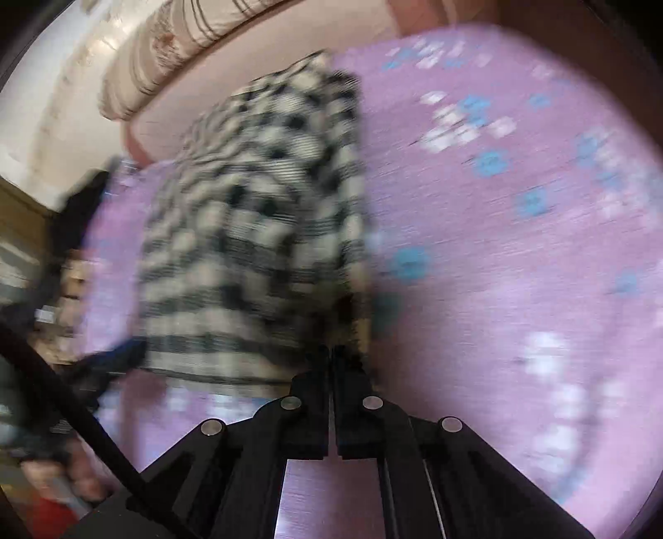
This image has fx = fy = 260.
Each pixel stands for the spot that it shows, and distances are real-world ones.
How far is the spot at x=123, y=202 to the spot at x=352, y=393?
Somewhere around 73.5 centimetres.
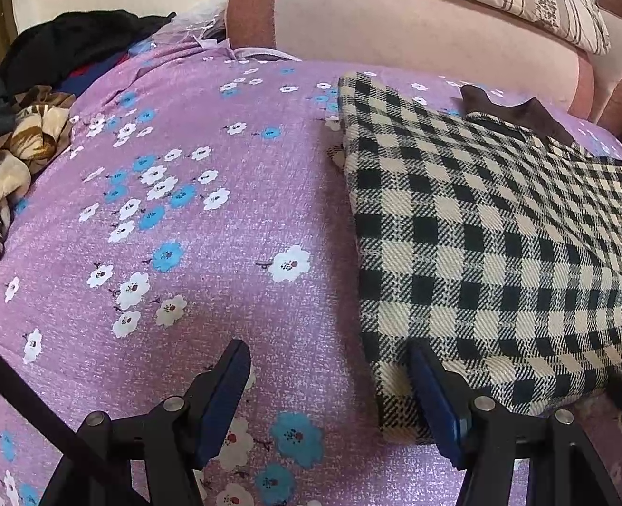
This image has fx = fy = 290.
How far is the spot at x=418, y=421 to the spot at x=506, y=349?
Somewhere around 6.2 centimetres.
